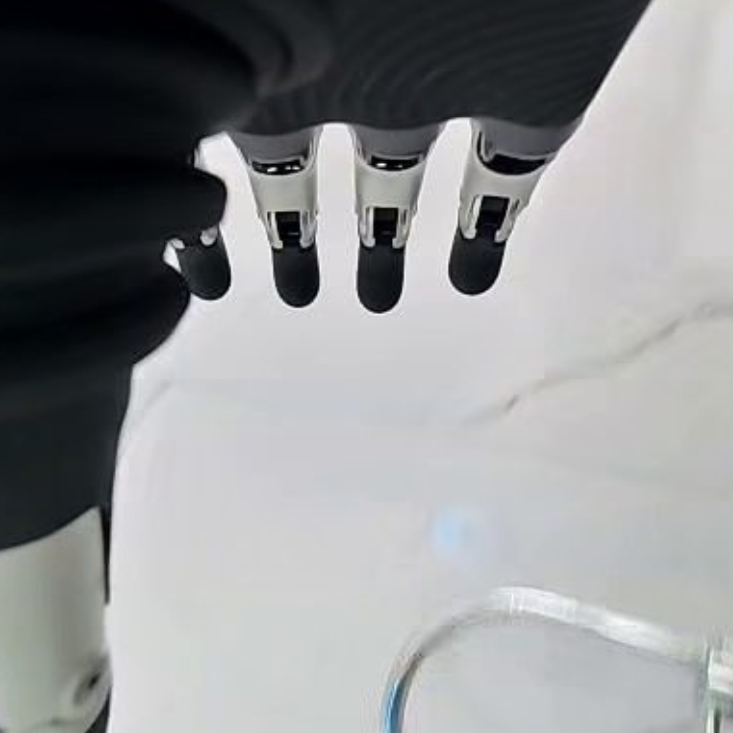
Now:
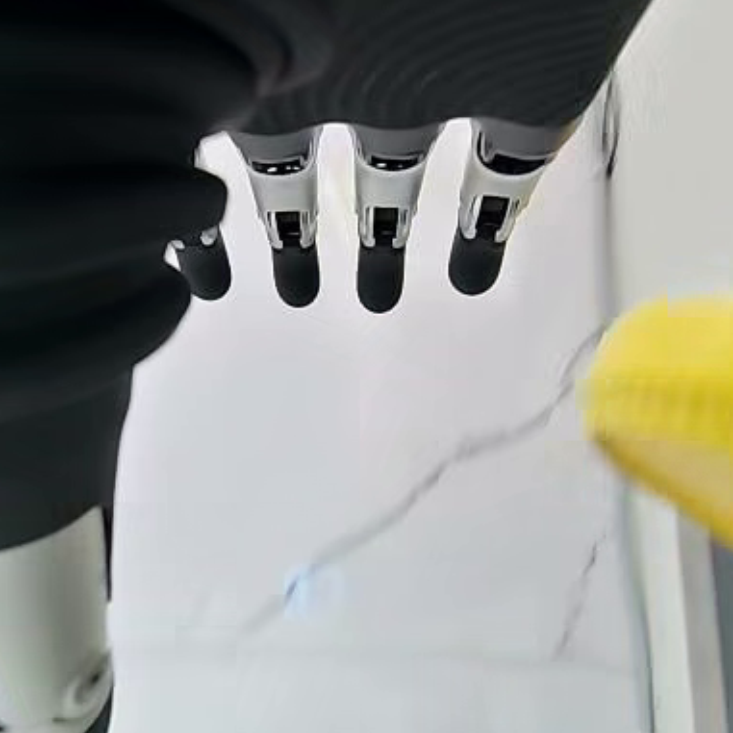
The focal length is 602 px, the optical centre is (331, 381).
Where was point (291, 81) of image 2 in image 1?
on the gripper
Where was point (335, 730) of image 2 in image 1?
[533, 513]
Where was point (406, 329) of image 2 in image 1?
[674, 198]
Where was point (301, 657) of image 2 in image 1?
[515, 452]
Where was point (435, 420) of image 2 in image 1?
[684, 280]
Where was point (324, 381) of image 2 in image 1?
[584, 234]
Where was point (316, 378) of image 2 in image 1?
[578, 230]
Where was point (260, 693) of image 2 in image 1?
[475, 473]
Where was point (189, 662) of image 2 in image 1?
[420, 439]
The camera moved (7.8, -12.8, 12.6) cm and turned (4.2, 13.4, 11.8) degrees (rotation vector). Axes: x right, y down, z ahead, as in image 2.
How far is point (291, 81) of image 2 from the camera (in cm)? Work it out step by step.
Same point in image 1: it moves with the camera, so can't triangulate
Depth by eye ≈ 7.3 cm
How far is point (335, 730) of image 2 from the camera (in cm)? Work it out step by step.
Same point in image 1: (533, 513)
Lens distortion: small
With the camera's turn undone = (533, 513) rotated by (-4.2, -13.4, -11.8) degrees = (414, 523)
Disparity in y = 523 - 730 = -207 px
Pixels from centre = 523 - 381 = 142 px
Depth = (focal length × move down - pixels from centre × move ahead) / disparity = (602 × (-12.8) - 142 × 12.6) / (-207) = (-7705.6 - 1789.2) / (-207) = -9494.8 / (-207) = 45.9 cm
